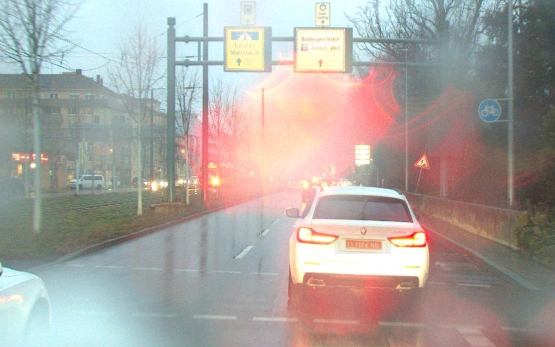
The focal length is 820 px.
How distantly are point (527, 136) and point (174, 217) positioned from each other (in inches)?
537

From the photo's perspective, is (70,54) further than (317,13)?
No

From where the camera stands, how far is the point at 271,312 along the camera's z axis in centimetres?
961

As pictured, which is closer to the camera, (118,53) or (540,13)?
(540,13)

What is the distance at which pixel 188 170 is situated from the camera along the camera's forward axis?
38267mm

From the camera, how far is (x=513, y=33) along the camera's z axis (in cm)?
2152

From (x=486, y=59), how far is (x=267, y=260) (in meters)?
13.8

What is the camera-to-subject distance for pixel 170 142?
3303 centimetres

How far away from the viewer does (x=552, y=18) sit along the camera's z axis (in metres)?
22.6

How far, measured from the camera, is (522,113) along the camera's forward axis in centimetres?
2296

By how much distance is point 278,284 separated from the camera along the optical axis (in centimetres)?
964

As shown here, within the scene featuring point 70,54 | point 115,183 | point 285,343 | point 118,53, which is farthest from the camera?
point 115,183

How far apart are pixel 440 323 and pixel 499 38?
55.4ft

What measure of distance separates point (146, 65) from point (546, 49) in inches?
649

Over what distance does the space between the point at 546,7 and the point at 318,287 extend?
15.7 metres

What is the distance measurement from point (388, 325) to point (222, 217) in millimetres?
23592

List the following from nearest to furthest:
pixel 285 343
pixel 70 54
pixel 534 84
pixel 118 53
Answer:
pixel 285 343, pixel 70 54, pixel 534 84, pixel 118 53

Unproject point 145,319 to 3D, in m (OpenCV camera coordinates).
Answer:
(-1.49, 1.57, 9.30)

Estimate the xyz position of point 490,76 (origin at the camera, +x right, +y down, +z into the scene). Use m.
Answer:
(5.71, -2.48, 21.59)

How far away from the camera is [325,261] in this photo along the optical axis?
31.8 ft

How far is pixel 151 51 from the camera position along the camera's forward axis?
1277 inches

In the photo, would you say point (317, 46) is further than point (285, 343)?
Yes

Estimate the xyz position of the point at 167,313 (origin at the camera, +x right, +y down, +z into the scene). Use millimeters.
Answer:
(-1324, 1602, 9924)
